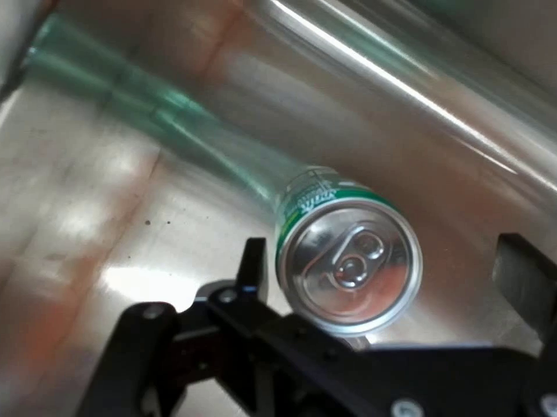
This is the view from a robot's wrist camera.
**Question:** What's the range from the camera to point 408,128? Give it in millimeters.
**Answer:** 189 mm.

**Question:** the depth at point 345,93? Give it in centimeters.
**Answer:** 18.6 cm.

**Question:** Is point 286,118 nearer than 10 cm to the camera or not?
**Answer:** No.

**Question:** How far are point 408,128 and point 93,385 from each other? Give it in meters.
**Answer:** 0.157 m.

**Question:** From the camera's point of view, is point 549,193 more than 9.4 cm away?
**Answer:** Yes.

